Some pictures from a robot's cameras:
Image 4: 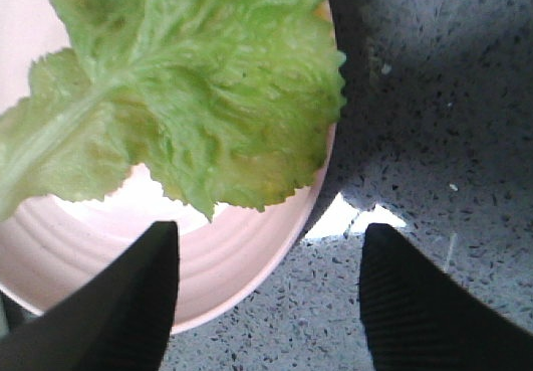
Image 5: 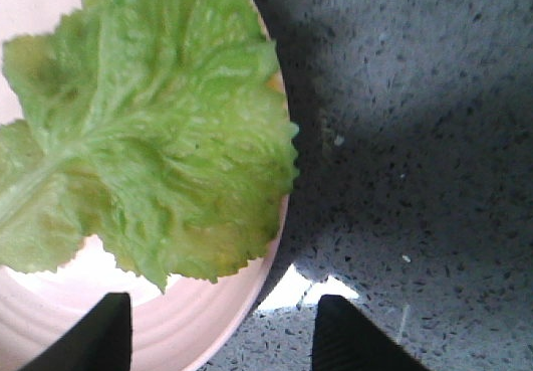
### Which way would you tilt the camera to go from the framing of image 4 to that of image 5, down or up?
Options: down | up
up

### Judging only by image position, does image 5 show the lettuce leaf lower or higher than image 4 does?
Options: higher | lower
lower

